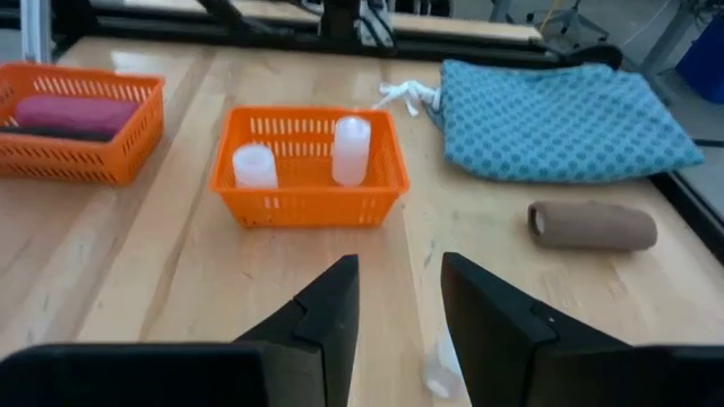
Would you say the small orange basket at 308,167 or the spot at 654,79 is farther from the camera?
spot at 654,79
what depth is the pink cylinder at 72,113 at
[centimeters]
33.7
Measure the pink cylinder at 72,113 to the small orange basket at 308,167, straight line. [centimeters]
22.2
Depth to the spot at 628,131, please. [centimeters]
39.0
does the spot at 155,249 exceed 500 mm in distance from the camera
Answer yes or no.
No
